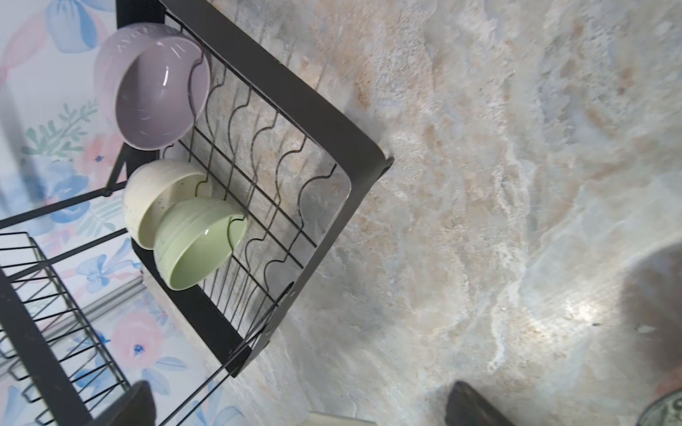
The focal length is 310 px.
Okay, how far behind the point at x=463, y=131 does the point at x=408, y=234 sit? Answer: about 0.052 m
which is deeper the point at x=338, y=39 or the point at x=501, y=420 Answer: the point at x=338, y=39
Now find how far the point at x=560, y=8 is from the point at x=338, y=39. Answer: about 0.142 m
Is the point at x=622, y=345 further away from the camera than the point at x=252, y=16? Write 1 for yes and 0 for no. Answer: 0
Please verify whether the lens is less than 0.4 m from the point at x=560, y=8. Write 1 for yes and 0 for no. Answer: 1
